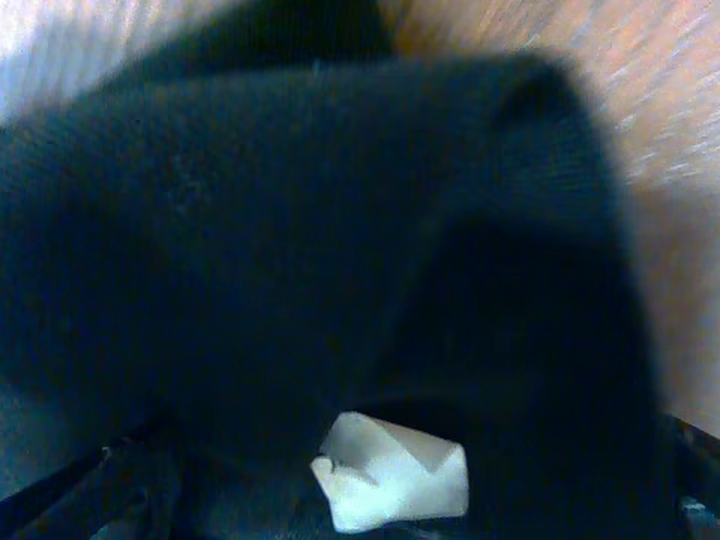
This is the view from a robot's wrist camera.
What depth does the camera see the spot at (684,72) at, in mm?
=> 75mm
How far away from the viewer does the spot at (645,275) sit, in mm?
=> 84mm
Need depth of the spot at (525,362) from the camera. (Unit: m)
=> 0.090m
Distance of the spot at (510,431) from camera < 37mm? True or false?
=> False
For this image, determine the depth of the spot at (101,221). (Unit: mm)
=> 98mm
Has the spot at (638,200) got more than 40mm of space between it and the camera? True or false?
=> True
